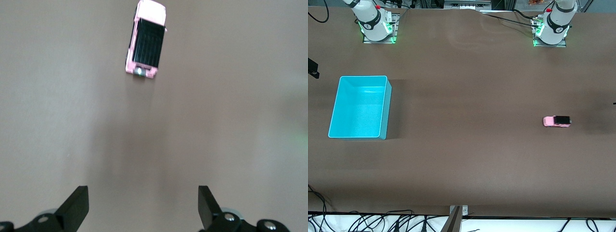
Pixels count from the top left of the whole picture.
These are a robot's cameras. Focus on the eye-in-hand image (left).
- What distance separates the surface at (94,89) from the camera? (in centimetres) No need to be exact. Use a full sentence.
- The camera sees the surface at (94,89) at a depth of 31 cm.
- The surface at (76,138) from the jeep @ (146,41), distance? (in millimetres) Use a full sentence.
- The estimated distance from the jeep @ (146,41) to the surface at (76,138) is 190 mm.
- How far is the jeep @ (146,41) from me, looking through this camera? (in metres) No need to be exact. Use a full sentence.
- Measured from the camera, the jeep @ (146,41) is 0.28 m away.
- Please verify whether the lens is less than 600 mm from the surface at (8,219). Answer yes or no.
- yes
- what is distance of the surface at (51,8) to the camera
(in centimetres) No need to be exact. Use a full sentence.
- From where the picture was taken, the surface at (51,8) is about 29 cm away.
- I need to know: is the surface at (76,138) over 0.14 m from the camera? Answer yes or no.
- yes
